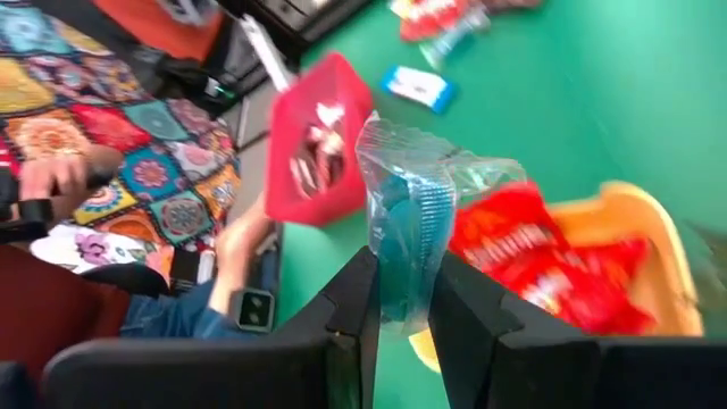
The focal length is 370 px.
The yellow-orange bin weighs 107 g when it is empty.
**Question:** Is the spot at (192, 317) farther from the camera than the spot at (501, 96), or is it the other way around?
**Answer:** spot at (192, 317)

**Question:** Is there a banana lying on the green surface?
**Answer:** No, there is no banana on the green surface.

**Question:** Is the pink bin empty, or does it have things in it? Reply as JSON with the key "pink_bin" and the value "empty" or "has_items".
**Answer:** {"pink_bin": "has_items"}

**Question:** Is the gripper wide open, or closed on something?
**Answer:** The gripper is closed on a clear plastic package with something blue inside.

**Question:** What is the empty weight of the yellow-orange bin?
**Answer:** 107 g

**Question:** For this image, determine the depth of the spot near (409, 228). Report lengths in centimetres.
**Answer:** 8.7

